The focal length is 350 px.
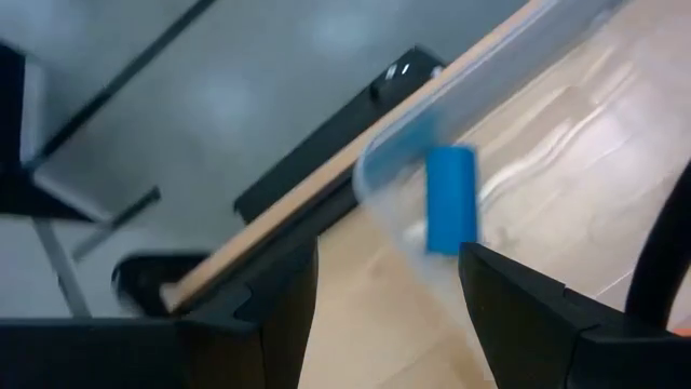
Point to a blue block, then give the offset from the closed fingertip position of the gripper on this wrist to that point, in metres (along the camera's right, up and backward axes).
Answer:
[450, 199], offset (0.046, 0.018, -0.083)

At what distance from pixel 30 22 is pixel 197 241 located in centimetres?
153.8

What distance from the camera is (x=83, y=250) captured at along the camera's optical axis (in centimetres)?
137.8

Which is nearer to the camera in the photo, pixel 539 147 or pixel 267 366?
pixel 267 366

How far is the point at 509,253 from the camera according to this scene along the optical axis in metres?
0.210

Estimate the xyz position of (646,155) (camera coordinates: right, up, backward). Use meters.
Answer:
(0.173, 0.025, -0.201)

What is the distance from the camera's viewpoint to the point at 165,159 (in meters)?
1.374

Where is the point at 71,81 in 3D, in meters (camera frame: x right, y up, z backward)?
(-1.271, 0.535, -1.587)

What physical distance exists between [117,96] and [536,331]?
1827 millimetres

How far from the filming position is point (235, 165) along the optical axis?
1.293 metres

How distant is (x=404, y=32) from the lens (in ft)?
3.985

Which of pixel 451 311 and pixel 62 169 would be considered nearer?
pixel 451 311

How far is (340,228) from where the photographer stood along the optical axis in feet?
0.781

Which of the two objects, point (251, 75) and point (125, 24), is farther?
point (125, 24)

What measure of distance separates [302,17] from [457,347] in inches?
54.44

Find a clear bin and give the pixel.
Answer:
[371,177]

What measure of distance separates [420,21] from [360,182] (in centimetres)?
119.8

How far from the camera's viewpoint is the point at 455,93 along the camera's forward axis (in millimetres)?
197

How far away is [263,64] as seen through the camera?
1.336m
